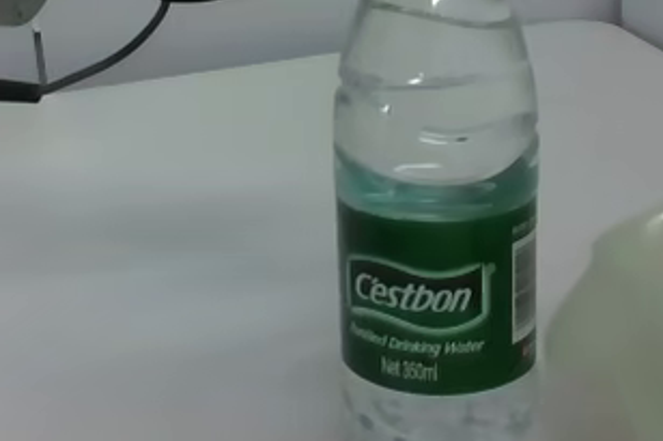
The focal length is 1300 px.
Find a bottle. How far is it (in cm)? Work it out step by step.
Location: (435, 110)
Edge pixels: (336, 174), (537, 174)
Span in the image = 537 − 336 = 201 px
Real span ≈ 5.5 cm
Distance = focal length × real span / span in the image = 1300 × 5.5 / 201 = 35.6 cm
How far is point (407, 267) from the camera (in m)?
0.355
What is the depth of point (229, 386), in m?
0.473
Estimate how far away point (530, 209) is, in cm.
36.1
